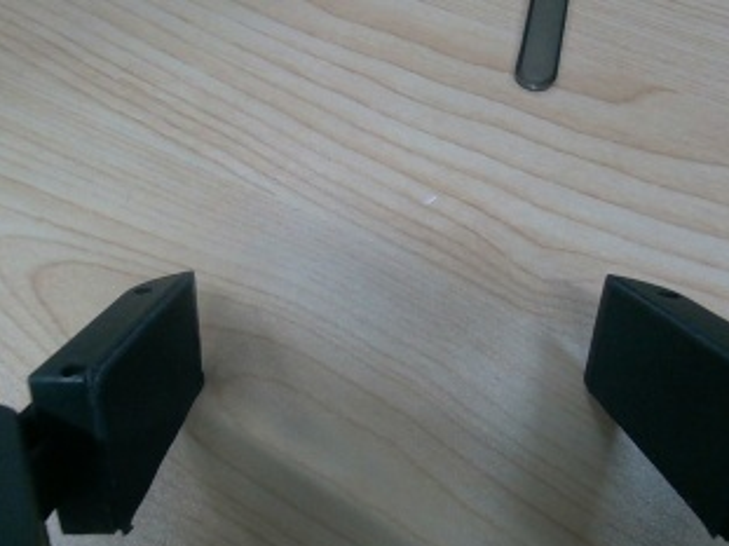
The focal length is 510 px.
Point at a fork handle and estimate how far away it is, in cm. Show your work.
Position in the image: (537, 48)
Endpoints: (521, 41), (561, 47)
Apparent span = √((561 − 521)² + (47 − 41)²) = 40 px
Actual span ≈ 1.1 cm
Distance from the camera = focal length × actual span / apparent span = 510 × 1.1 / 40 = 14.0 cm
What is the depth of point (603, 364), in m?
0.087
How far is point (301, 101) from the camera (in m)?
0.140
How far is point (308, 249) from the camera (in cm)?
11.9
